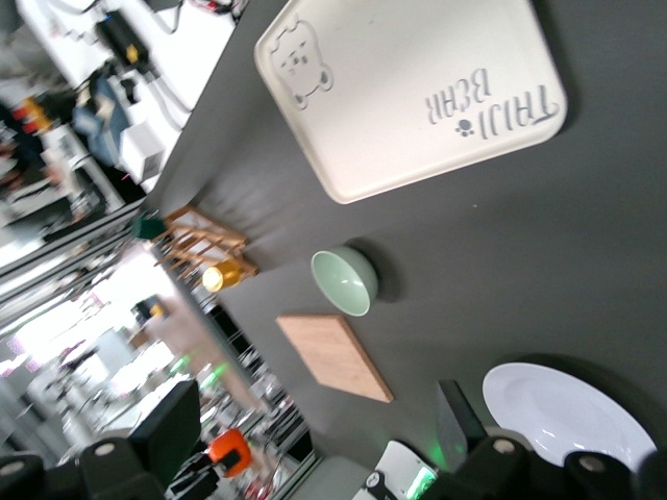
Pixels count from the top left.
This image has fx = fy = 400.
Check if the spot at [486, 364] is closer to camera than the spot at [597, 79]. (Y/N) N
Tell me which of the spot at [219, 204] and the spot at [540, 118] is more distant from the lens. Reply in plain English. Checking the spot at [219, 204] against the spot at [540, 118], the farther from the camera turns out to be the spot at [219, 204].
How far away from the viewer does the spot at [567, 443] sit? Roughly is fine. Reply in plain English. In this image, the depth of the spot at [567, 443] is roughly 573 mm.
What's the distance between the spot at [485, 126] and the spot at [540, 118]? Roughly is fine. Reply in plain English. The 3D distance between the spot at [485, 126] and the spot at [540, 118] comes to 57 mm.
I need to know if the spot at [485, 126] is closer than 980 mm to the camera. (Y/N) Y
